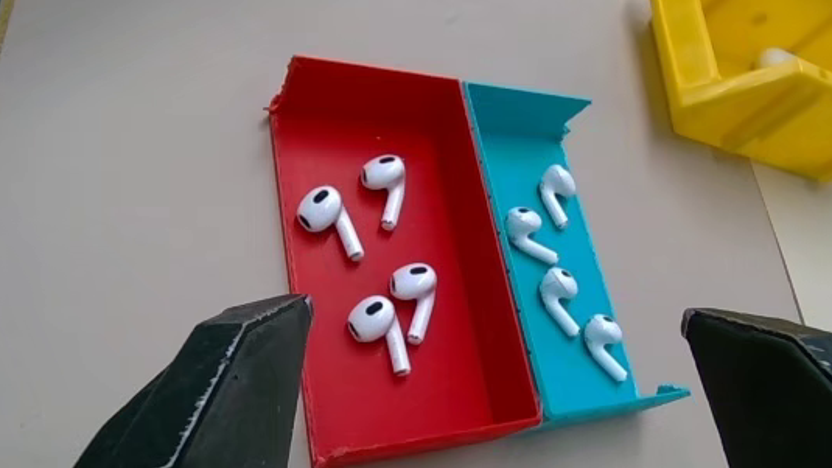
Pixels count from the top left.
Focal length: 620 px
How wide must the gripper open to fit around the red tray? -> 0.078 m
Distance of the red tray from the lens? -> 0.254 m
